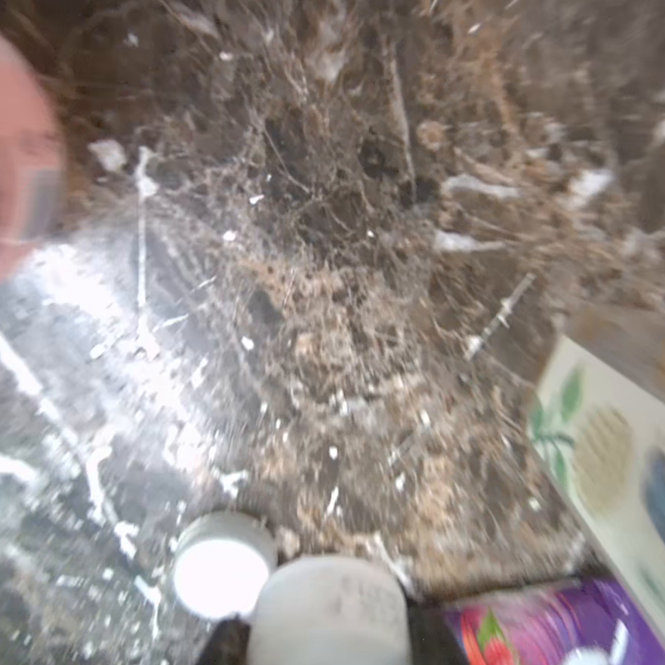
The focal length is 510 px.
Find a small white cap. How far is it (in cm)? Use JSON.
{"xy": [224, 562], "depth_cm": 19.6}
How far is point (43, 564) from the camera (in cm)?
20.6
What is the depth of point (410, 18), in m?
0.143
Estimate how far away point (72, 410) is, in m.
0.181
